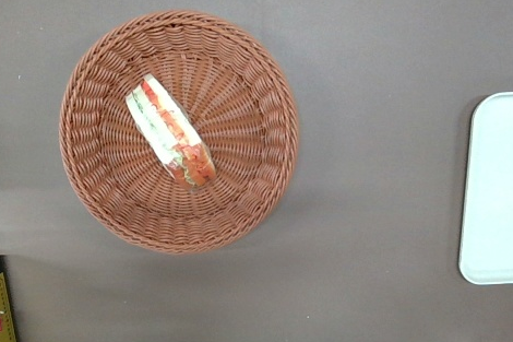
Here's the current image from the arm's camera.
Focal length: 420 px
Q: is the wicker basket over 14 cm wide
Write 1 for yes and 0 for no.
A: 1
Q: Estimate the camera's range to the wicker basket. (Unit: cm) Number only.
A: 55.0
